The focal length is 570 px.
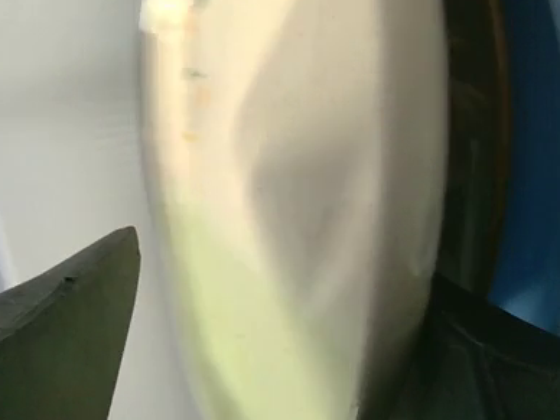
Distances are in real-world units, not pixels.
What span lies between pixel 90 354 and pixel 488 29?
0.10 meters

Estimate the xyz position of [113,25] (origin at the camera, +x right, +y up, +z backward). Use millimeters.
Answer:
(-81, 89, -267)

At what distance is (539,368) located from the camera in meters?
0.07

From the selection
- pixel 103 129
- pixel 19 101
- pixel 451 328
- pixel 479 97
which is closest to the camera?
pixel 451 328

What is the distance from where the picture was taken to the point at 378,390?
106 millimetres

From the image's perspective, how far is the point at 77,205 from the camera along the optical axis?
28.6cm

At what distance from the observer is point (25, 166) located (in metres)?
0.29

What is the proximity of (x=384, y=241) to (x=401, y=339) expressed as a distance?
2.0 cm

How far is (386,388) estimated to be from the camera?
10.6 centimetres

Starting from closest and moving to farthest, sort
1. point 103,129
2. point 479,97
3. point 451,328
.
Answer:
point 451,328 → point 479,97 → point 103,129

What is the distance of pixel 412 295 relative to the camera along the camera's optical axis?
9.7 cm

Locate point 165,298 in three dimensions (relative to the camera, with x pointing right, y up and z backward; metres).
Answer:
(-0.055, -0.042, -0.273)

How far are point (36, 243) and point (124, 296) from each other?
0.504ft

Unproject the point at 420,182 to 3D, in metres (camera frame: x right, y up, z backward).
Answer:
(0.022, 0.004, -0.090)

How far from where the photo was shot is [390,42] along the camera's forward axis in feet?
0.28

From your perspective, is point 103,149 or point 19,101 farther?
point 103,149

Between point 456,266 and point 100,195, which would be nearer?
point 456,266

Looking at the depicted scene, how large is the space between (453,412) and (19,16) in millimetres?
238

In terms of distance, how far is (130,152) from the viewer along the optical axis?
0.31m

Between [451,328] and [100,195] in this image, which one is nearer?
[451,328]

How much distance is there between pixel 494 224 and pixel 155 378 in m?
0.18

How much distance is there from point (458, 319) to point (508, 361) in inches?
0.72

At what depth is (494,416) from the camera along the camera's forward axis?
6.5 centimetres
